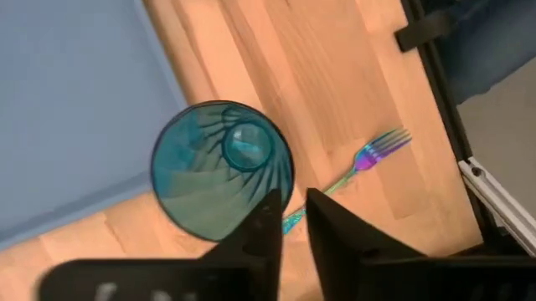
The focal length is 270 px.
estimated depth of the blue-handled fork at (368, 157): 31.7 centimeters
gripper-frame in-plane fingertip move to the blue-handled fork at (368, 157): Right by 10.4 centimeters, down by 5.8 centimeters
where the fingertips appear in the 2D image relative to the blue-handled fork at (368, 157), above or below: Below
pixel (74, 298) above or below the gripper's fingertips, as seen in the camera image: Below
